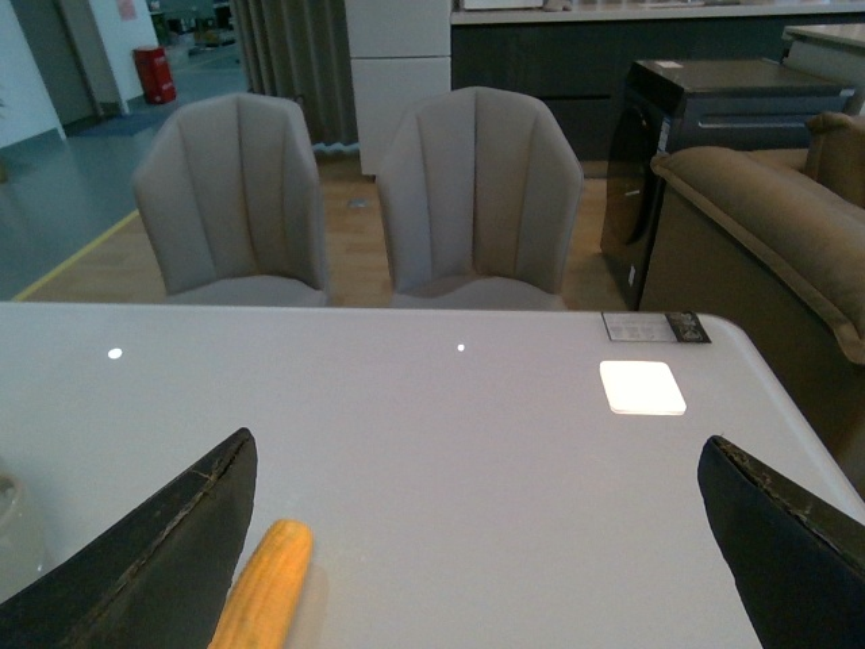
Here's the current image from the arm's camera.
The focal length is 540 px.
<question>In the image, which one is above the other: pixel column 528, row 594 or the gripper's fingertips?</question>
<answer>the gripper's fingertips</answer>
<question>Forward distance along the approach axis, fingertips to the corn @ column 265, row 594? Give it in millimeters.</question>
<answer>158</answer>
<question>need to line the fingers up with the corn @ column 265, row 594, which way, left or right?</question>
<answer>left</answer>
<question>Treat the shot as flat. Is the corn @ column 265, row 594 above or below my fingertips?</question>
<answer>below</answer>
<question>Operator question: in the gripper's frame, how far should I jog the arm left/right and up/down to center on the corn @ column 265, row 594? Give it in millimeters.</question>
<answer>left: 127, then down: 282</answer>
